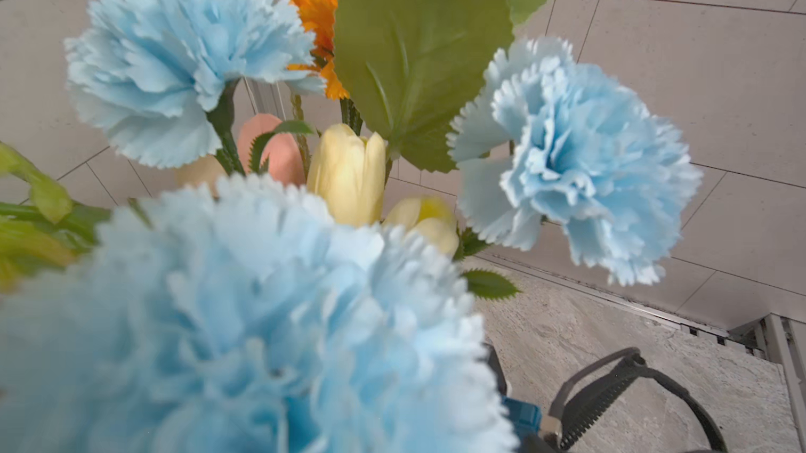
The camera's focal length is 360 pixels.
What translation of the gripper, in its own frame, lands the fingertips on the stem at (220, 117)? 54 mm left; 68 mm up; 58 mm forward
